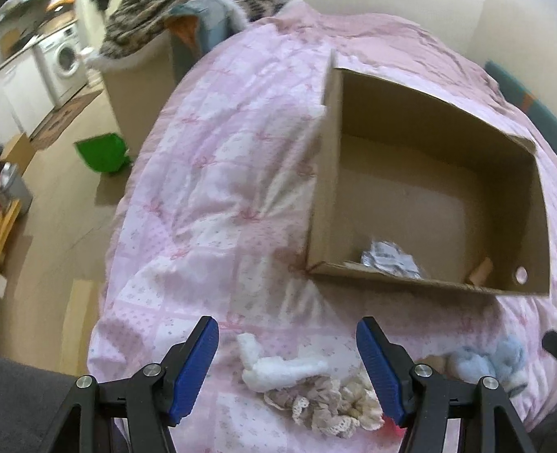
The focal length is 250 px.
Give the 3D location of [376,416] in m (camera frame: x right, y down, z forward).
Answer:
(0.074, 0.141, 0.139)

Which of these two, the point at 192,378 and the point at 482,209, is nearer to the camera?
the point at 192,378

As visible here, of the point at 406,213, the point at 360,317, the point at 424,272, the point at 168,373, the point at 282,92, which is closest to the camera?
the point at 168,373

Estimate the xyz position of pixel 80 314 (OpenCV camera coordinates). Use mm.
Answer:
(-562, 226, 510)

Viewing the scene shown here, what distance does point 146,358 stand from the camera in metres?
0.168

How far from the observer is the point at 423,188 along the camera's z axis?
0.277 metres

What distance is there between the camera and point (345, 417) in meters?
0.141

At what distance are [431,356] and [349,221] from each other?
0.166 meters

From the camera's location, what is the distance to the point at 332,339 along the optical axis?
0.666ft

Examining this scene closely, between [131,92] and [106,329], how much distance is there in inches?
29.36

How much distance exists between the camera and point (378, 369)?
0.250ft

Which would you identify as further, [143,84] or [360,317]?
[143,84]

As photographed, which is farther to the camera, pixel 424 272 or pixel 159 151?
pixel 159 151

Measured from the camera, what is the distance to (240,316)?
0.210 m

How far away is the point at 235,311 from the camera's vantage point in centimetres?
21.3

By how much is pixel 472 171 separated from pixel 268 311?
1.105ft

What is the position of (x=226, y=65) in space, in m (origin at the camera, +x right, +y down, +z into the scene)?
(-0.092, -0.286, 0.372)

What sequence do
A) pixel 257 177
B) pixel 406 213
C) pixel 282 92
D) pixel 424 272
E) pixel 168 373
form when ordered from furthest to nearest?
pixel 282 92, pixel 257 177, pixel 406 213, pixel 424 272, pixel 168 373

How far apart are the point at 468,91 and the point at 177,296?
4.264 ft

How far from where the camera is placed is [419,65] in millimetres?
839

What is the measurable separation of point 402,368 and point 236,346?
161 millimetres

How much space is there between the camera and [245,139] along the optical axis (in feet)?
1.072

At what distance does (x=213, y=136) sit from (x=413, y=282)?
0.300 meters
